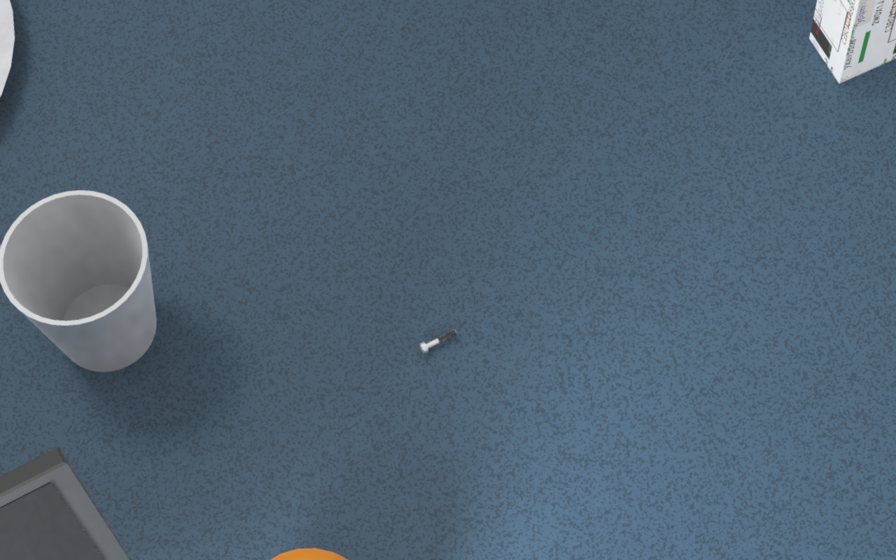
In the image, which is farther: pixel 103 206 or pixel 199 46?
pixel 199 46

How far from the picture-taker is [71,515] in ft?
2.629

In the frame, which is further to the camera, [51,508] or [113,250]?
[113,250]

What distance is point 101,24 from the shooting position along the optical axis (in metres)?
1.354

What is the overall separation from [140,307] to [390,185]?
19.6 cm

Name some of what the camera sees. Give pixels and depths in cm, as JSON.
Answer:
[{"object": "cup", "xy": [82, 277], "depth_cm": 125.0}]

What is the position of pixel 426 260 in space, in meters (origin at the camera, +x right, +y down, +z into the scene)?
(-0.014, -0.013, 1.263)

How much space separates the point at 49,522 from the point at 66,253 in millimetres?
450

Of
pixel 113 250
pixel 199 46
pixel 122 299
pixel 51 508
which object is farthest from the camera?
pixel 199 46

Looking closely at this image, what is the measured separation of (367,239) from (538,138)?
5.19 inches

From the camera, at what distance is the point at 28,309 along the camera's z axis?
118.0 cm

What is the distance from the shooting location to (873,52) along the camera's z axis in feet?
4.221

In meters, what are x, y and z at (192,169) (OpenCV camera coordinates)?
(-0.168, -0.072, 1.301)

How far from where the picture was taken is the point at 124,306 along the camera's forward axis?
45.52 inches

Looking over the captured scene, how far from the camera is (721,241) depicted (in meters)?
1.258

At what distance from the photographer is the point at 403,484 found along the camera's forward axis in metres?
1.199

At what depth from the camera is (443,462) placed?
120.4 cm

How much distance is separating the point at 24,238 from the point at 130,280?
0.287 ft
